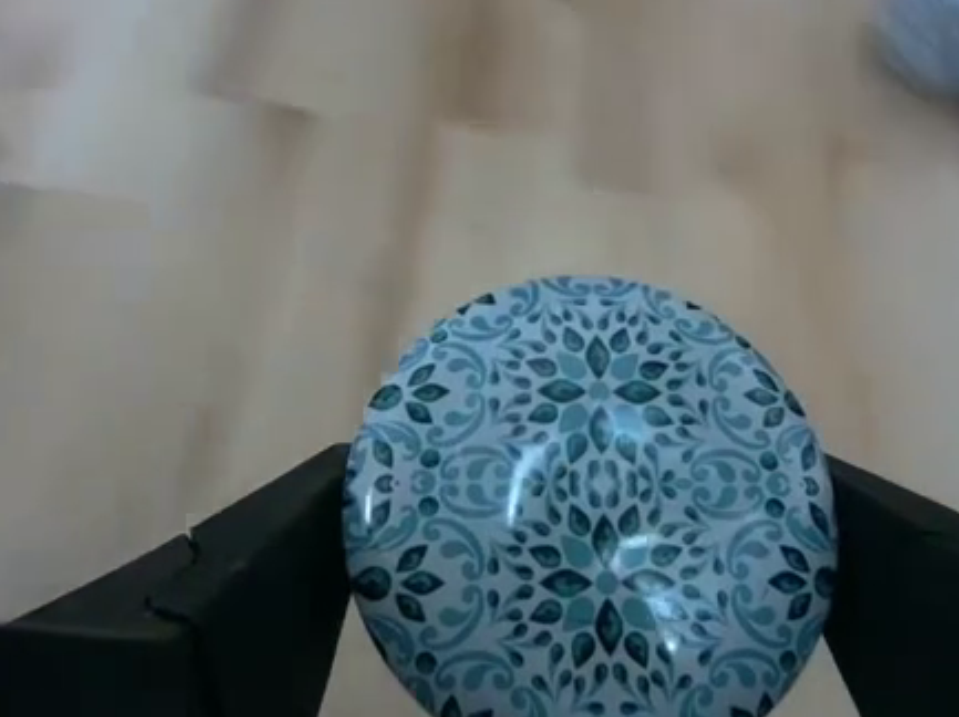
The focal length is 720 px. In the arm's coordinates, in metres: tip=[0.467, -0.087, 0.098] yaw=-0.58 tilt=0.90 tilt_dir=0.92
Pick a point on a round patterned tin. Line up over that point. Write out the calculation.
Round patterned tin: pixel (585, 503)
Going straight down, the gripper lands at: (577, 477)
Error right in the picture ≈ -0.004 m
Error up in the picture ≈ -0.012 m
Picture right, in the arm's axes = (cos(yaw), sin(yaw)) = (cos(-0.58), sin(-0.58)) = (0.836, -0.548)
Picture up, in the arm's axes = (-sin(yaw), cos(yaw)) = (0.548, 0.836)
Move = error right × picture right + error up × picture up = -0.004 × (0.836, -0.548) + (-0.012) × (0.548, 0.836) = (-0.010, -0.008) m
New position = tip + move = (0.467, -0.087) + (-0.010, -0.008) = (0.457, -0.095) m
Length of the move = √((-0.010)² + (-0.008)²) = 0.013 m
Lined up before moving (within 0.02 m)? 0.013 < 0.02, so yes
